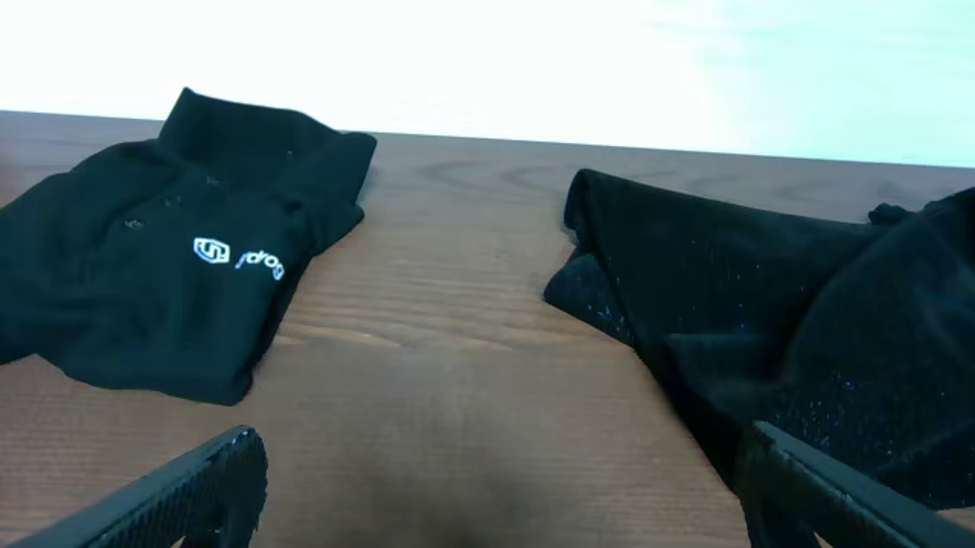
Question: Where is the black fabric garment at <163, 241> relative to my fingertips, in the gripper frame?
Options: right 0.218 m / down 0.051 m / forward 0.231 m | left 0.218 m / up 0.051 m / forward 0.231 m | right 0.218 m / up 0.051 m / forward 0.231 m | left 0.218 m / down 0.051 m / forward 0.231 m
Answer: left 0.218 m / down 0.051 m / forward 0.231 m

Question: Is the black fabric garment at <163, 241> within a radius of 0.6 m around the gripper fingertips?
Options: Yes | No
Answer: Yes

